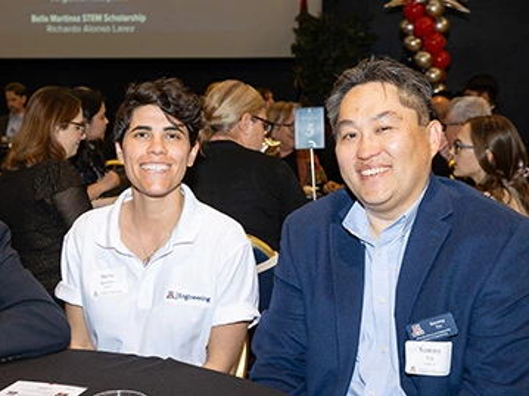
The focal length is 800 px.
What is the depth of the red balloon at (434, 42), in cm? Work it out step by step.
Endpoints: (423, 42), (446, 42)
Physical size ≈ 30.5 cm
Size in pixels = 446 - 423 = 23 px
Depth = focal length * physical size / size in pixels = 800 * 30.5 / 23 = 1060.9 cm
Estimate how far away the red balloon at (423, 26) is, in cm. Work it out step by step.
Endpoints: (423, 15), (423, 37)
Physical size ≈ 29.0 cm
Size in pixels = 37 - 15 = 22 px
Depth = focal length * physical size / size in pixels = 800 * 29.0 / 22 = 1054.5 cm
